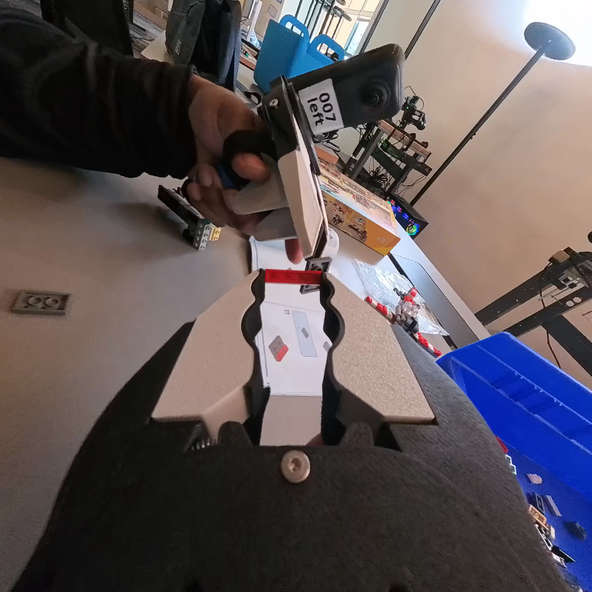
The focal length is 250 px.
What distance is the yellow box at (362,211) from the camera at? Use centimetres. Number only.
46.4
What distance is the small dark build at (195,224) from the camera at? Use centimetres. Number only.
25.4
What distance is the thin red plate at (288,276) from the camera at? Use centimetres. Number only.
14.2
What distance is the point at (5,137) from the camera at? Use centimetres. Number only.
21.0
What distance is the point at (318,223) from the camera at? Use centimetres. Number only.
14.9
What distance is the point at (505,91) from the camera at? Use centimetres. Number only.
209.0
